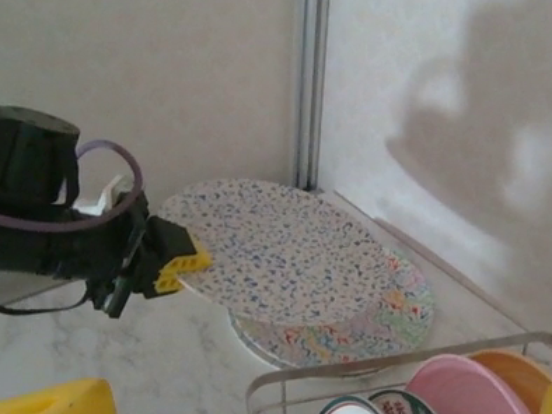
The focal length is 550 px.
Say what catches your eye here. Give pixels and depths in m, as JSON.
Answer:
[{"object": "mosaic plate", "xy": [367, 326], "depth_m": 0.653}]

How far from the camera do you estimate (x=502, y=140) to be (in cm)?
60.7

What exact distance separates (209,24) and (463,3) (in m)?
0.339

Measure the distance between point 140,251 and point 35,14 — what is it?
1.081ft

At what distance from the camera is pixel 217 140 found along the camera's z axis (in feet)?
2.811

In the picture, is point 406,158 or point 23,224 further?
point 406,158

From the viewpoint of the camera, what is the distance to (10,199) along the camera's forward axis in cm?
40.0

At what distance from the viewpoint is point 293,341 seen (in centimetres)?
63.3

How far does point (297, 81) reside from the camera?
880mm

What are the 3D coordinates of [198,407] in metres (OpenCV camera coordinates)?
(-0.079, 0.207, 0.578)

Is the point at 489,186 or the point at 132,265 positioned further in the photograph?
the point at 489,186

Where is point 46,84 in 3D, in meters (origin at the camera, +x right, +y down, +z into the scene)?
(-0.269, -0.145, 0.672)

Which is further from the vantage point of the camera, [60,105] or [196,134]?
[196,134]

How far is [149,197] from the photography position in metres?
0.837

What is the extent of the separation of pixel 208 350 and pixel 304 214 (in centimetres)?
19.4

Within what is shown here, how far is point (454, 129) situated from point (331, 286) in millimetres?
261

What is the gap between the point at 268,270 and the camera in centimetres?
56.3

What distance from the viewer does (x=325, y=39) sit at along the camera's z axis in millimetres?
836
